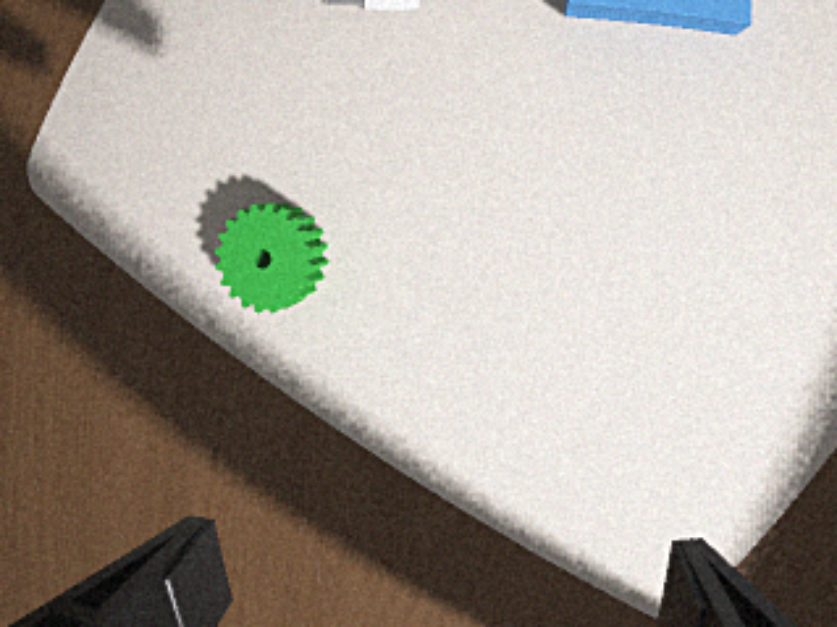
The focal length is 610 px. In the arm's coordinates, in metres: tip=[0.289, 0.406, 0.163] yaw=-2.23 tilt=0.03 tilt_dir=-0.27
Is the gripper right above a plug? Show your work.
Plug: pixel (381, 1)
Spot straight below the gripper: (493, 314)
Error right in the image ≈ -0.049 m
Error up in the image ≈ 0.134 m
Image right, in the arm's axes = (cos(yaw), sin(yaw)) = (cos(-2.23), sin(-2.23)) = (-0.612, -0.790)
Image up, in the arm's axes = (-sin(yaw), cos(yaw)) = (0.790, -0.612)
Move = error right * image right + error up * image up = -0.049 * (-0.612, -0.790) + 0.134 * (0.790, -0.612) = (0.136, -0.043) m
New position = tip + move = (0.289, 0.406) + (0.136, -0.043) = (0.425, 0.363) m
Distance to move = sqrt(0.136^2 + (-0.043)^2) = 0.143 m
Lined up (within 0.02 m)? 0.143 >= 0.02, so no
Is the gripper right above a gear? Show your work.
Gear: pixel (284, 247)
Spot straight below the gripper: (493, 314)
Error right in the image ≈ -0.085 m
Error up in the image ≈ 0.030 m
Image right, in the arm's axes = (cos(yaw), sin(yaw)) = (cos(-2.23), sin(-2.23)) = (-0.612, -0.790)
Image up, in the arm's axes = (-sin(yaw), cos(yaw)) = (0.790, -0.612)
Move = error right * image right + error up * image up = -0.085 * (-0.612, -0.790) + 0.030 * (0.790, -0.612) = (0.076, 0.049) m
New position = tip + move = (0.289, 0.406) + (0.076, 0.049) = (0.365, 0.455) m
Distance to move = sqrt(0.076^2 + 0.049^2) = 0.090 m
Lined up (within 0.02 m)? 0.090 >= 0.02, so no
